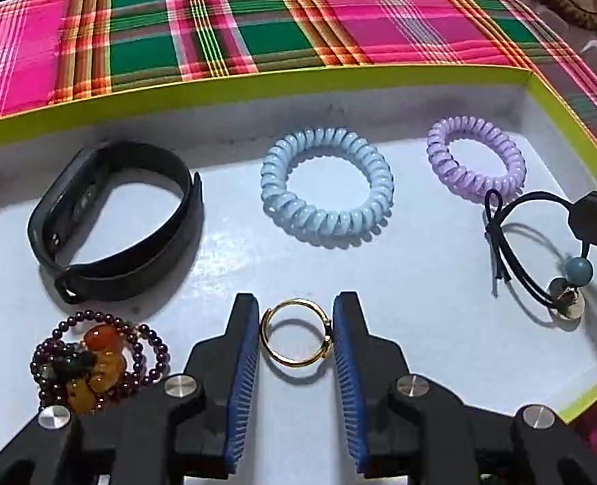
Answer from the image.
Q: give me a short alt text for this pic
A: Robot gripper at a gold ring in a tray of bracelets and hair ties.
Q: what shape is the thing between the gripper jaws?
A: thin round ring
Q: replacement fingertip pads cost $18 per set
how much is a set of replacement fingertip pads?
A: A set costs $18.
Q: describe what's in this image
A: A gripper is positioned around a gold ring in a shallow white tray with a green rim, with two coiled hair ties, a black wristband, a beaded bracelet and a black cord bracelet around it, all on a plaid cloth.
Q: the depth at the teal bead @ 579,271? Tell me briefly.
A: The camera is 153 mm from the teal bead @ 579,271.
